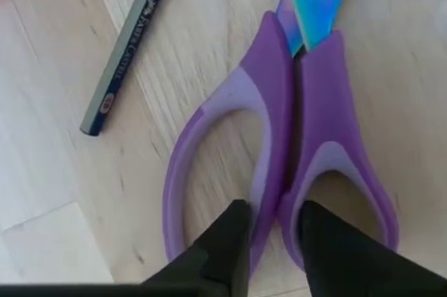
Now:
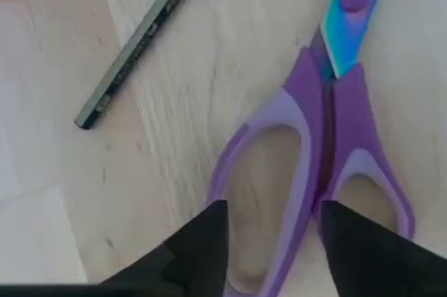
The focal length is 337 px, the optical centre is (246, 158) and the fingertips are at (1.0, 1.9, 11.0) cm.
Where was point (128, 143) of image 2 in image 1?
[142, 144]
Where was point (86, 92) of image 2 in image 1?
[88, 92]
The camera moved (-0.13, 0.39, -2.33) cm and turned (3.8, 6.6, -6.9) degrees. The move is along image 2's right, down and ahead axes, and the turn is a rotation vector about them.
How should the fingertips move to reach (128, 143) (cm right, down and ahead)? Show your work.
Same point in image 1: (142, 144)
Lens distortion: small
With the camera's turn undone = (142, 144) rotated by (-3.8, -6.6, 6.9) degrees = (99, 151)
Parallax in x = 99 − 128 = -29 px
Pixels from centre = 99 − 246 = -147 px
Depth = (focal length × move right − pixels from centre × move ahead) ÷ parallax = (337 × (-0.13) − (-147) × (-2.33)) ÷ (-29) = (-43.81 − 342.51) ÷ (-29) = -386.32 ÷ (-29) = 13.3 cm
Right of the camera = (x − centre x) × depth ÷ focal length = (128 − 246) × 13.3 ÷ 337 = -4.7 cm
Down from the camera = (y − centre y) × depth ÷ focal length = (143 − 158) × 13.3 ÷ 337 = -0.6 cm
Offset = (right, down, depth) − fingertips = (-4.7, -0.6, 13.3) − (1.0, 1.9, 11.0) = (-5.7, -2.5, 2.3) cm
Is that point where the fingertips would close? no
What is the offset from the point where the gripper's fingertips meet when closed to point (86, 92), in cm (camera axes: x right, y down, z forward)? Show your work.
Same point in image 1: (88, 92)
Lens distortion: small
With the camera's turn undone = (88, 92) rotated by (-3.8, -6.6, 6.9) degrees = (49, 90)
Parallax in x = 49 − 86 = -37 px
Pixels from centre = 49 − 246 = -197 px
Depth = (focal length × move right − pixels from centre × move ahead) ÷ parallax = (337 × (-0.13) − (-197) × (-2.33)) ÷ (-37) = (-43.81 − 459.01) ÷ (-37) = -502.82 ÷ (-37) = 13.6 cm
Right of the camera = (x − centre x) × depth ÷ focal length = (86 − 246) × 13.6 ÷ 337 = -6.5 cm
Down from the camera = (y − centre y) × depth ÷ focal length = (92 − 158) × 13.6 ÷ 337 = -2.7 cm
Offset = (right, down, depth) − fingertips = (-6.5, -2.7, 13.6) − (1.0, 1.9, 11.0) = (-7.5, -4.6, 2.6) cm
Is that point where the fingertips would close? no
